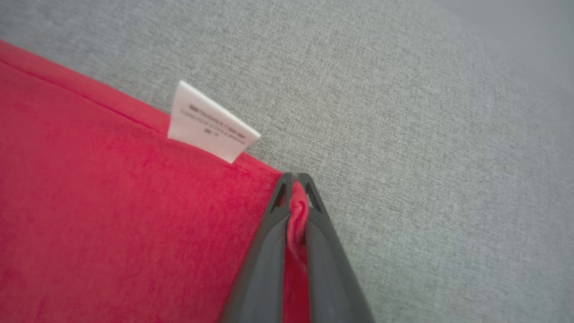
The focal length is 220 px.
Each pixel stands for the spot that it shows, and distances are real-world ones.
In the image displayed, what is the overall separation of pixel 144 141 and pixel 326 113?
0.268 feet

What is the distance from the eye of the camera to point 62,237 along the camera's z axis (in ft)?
0.24

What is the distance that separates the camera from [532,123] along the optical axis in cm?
15.6

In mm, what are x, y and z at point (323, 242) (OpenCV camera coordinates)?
(11, 25, 66)

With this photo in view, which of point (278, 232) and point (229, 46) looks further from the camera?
point (229, 46)

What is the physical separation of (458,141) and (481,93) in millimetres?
48

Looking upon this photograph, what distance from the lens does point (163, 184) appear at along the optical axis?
8.5 centimetres

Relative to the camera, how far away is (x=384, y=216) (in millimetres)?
108

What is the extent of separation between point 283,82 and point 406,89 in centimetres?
7.5

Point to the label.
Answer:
[210, 123]

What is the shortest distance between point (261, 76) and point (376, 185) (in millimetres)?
78

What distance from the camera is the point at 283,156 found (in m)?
0.10

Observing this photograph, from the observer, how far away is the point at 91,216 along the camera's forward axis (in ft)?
0.25

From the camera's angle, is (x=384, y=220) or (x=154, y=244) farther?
(x=384, y=220)

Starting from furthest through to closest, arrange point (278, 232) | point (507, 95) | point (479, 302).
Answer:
point (507, 95) > point (479, 302) > point (278, 232)

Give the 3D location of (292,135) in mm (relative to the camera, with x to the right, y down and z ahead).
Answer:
(3, -11, 105)

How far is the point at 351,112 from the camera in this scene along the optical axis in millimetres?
116

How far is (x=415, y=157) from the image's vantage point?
4.73 inches
